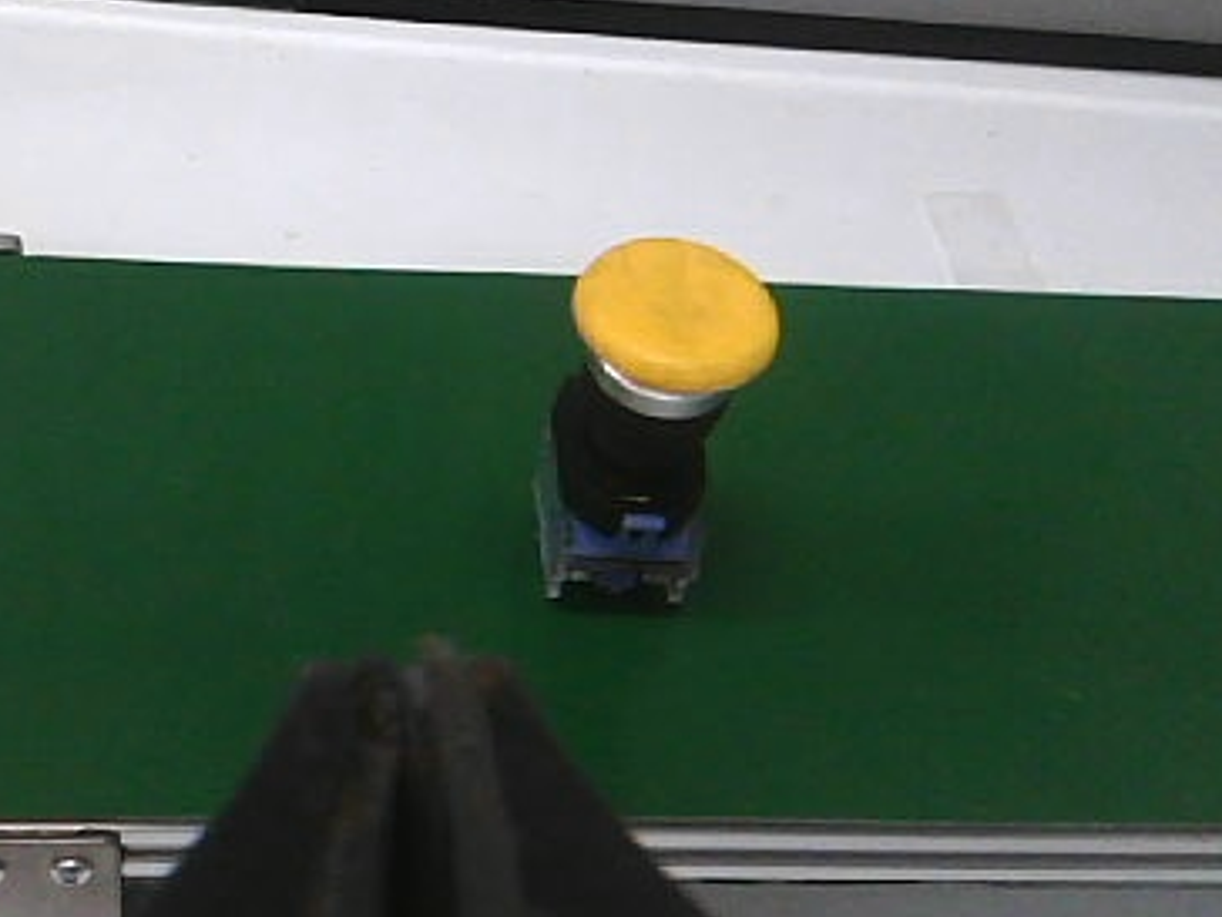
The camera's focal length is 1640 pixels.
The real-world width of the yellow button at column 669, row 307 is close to 1.4 in.
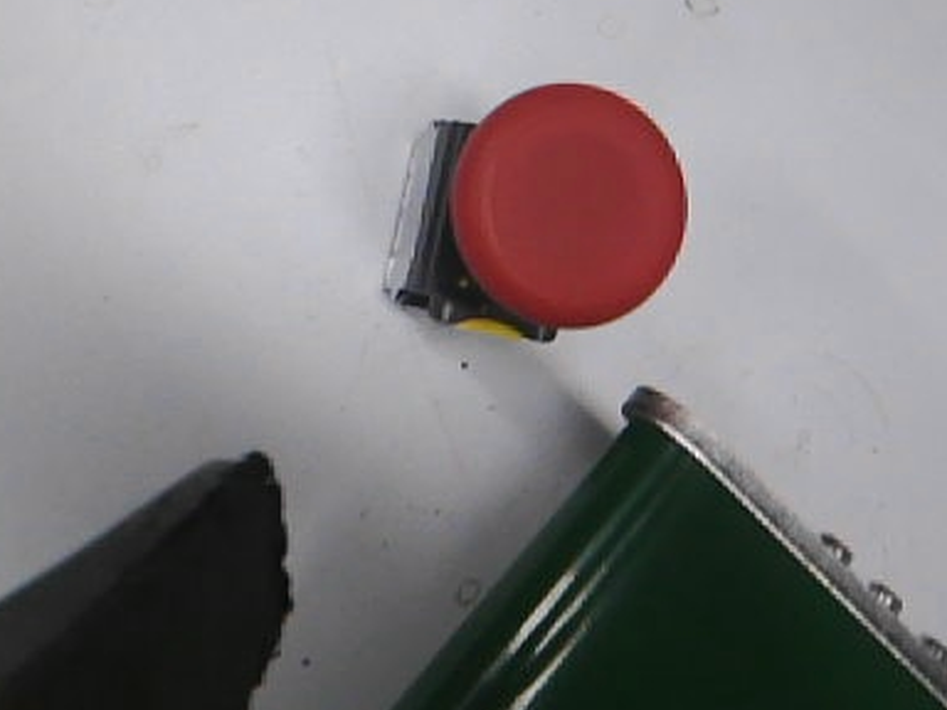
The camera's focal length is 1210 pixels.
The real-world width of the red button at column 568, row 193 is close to 1.5 in.
